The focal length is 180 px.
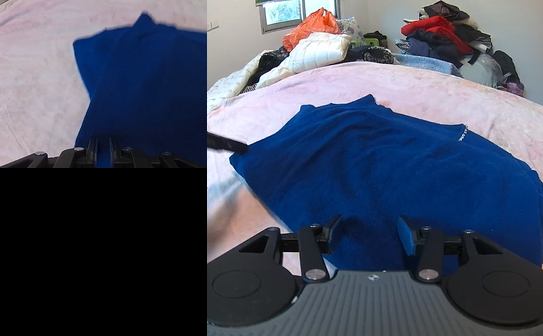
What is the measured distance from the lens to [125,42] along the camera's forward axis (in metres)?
0.252

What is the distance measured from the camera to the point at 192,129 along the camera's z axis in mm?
153

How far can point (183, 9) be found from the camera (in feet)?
1.323

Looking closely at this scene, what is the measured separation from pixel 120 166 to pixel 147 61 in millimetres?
149

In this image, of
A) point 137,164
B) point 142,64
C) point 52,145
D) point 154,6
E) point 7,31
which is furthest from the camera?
point 154,6

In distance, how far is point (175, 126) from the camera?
0.514 ft

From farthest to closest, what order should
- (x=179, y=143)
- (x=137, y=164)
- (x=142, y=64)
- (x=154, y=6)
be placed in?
(x=154, y=6) > (x=142, y=64) > (x=179, y=143) > (x=137, y=164)

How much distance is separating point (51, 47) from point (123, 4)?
0.234 metres

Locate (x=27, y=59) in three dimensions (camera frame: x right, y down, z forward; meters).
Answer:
(-0.127, -0.042, 0.275)

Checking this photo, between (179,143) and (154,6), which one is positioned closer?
(179,143)

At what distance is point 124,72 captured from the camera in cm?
20.3

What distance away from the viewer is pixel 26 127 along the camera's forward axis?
0.186 metres

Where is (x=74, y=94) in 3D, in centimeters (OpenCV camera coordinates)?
(-3.6, 1.3, 21.9)

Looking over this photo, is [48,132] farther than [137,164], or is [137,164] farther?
[48,132]

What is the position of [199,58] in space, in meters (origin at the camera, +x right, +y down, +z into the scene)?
(0.127, -0.036, 0.209)

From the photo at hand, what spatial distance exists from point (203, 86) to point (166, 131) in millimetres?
78

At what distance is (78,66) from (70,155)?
0.169 m

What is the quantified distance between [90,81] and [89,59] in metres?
0.038

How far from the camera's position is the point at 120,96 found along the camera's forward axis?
17.9 centimetres

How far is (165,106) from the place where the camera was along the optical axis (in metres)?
0.169

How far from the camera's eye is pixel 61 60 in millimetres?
266

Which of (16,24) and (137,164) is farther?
(16,24)

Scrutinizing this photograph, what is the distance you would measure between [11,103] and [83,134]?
12.0cm
